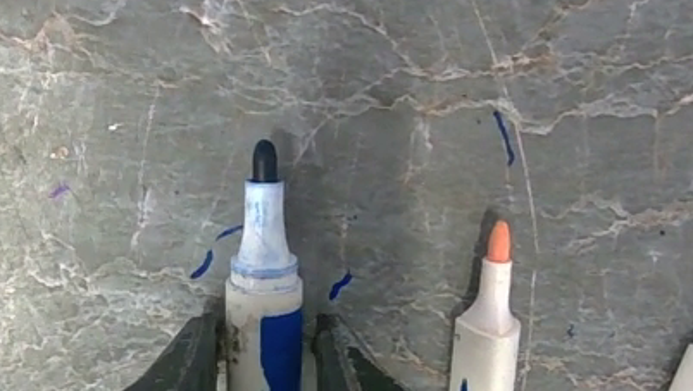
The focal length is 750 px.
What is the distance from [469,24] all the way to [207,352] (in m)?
0.076

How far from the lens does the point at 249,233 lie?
13.6 cm

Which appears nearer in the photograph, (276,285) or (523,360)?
(276,285)

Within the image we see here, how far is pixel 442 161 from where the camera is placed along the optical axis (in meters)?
0.146

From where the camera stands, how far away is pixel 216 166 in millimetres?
143

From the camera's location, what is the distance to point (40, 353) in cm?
14.8

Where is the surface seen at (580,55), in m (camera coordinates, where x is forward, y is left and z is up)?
(0.144, -0.043, 0.025)

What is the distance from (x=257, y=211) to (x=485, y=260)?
0.046m

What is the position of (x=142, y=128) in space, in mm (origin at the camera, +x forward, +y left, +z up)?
(140, 39, 13)

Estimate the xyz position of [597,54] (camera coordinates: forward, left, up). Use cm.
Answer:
(14.4, -4.6, 2.6)

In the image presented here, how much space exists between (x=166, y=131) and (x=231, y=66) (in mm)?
18

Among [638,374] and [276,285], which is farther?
[638,374]

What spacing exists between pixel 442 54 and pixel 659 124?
4.4 cm

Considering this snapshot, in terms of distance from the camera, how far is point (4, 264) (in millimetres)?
143

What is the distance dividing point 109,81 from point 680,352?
0.416 feet

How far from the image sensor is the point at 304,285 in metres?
0.149

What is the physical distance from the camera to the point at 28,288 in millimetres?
145

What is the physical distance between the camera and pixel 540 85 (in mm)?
144

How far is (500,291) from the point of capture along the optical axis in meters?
0.147

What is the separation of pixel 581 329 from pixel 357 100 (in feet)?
0.216
